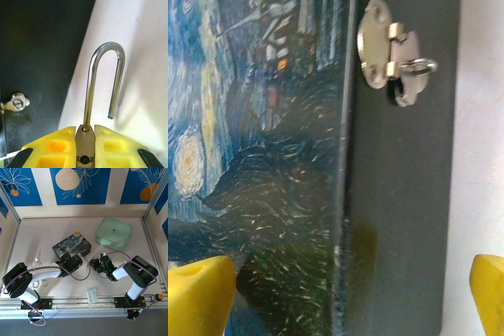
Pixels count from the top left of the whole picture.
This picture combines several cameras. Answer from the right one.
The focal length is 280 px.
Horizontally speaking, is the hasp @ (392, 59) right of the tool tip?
yes
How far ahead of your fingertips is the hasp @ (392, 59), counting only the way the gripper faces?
around 2.0 cm
